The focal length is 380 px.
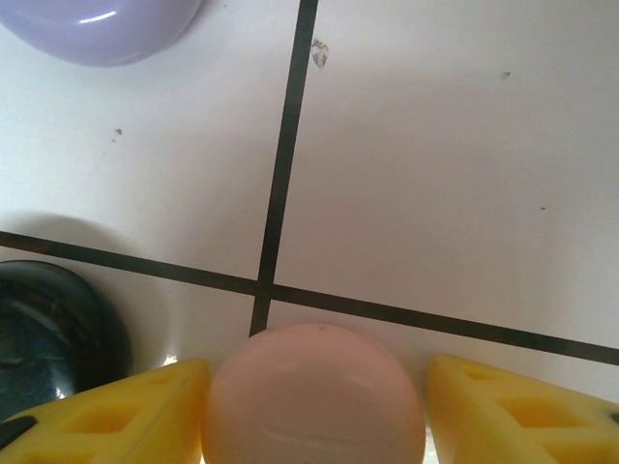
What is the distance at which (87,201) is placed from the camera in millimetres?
94

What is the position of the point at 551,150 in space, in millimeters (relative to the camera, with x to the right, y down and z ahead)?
(53, -19, 83)

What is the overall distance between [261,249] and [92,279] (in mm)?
45

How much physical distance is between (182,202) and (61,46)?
0.04 meters

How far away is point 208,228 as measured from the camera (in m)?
0.09

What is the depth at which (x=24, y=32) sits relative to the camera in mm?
75

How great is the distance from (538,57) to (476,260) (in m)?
0.04

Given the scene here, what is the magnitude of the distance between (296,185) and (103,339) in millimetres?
58

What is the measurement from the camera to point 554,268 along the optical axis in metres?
0.09

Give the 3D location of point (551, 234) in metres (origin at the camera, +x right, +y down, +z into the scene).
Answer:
(0.055, 0.000, 0.085)

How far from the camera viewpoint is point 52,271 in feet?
0.29

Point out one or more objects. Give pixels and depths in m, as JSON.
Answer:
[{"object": "pink case", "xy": [314, 382], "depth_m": 0.076}]

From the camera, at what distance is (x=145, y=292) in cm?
9.6

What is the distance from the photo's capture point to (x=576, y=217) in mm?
84

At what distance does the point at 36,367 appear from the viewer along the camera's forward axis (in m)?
0.08
